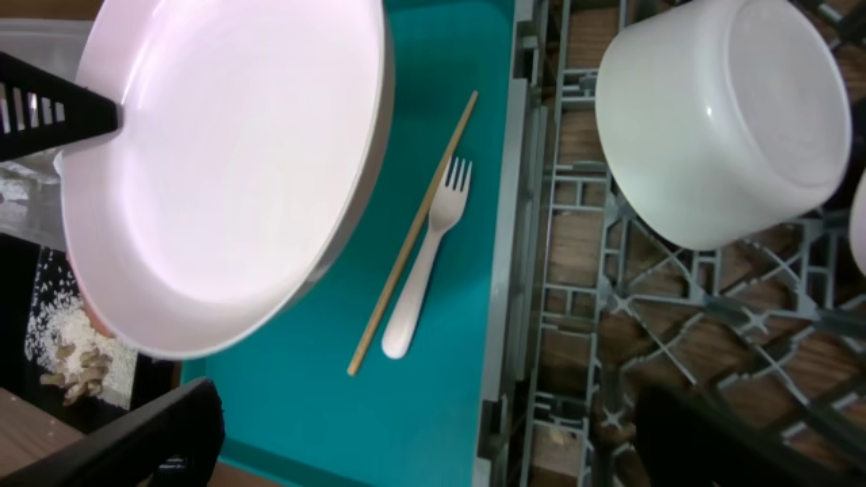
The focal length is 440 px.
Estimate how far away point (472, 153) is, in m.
0.328
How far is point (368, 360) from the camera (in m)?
0.353
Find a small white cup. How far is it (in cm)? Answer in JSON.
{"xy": [723, 115], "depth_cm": 16.1}
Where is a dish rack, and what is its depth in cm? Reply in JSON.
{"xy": [755, 302], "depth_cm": 25.0}
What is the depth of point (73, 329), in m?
0.493
